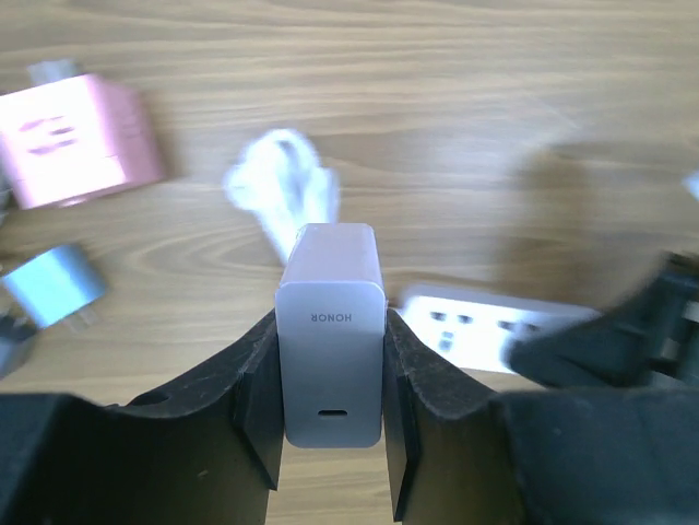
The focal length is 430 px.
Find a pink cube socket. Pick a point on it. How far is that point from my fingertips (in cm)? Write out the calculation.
Where the fingertips would meet: at (335, 315), depth ≈ 14.9 cm
Pink cube socket: at (76, 133), depth ≈ 22.6 cm
Forward = object depth - fingertip depth = 22.6 - 14.9 = 7.7 cm
Right of the fingertips ≈ -14.2 cm
Down from the fingertips ≈ -8.8 cm
Distance = sqrt(forward^2 + right^2 + down^2) = sqrt(7.7^2 + (-14.2)^2 + (-8.8)^2) = 18.4 cm
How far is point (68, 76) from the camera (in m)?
0.273
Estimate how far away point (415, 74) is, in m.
0.285
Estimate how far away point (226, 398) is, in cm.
7.3
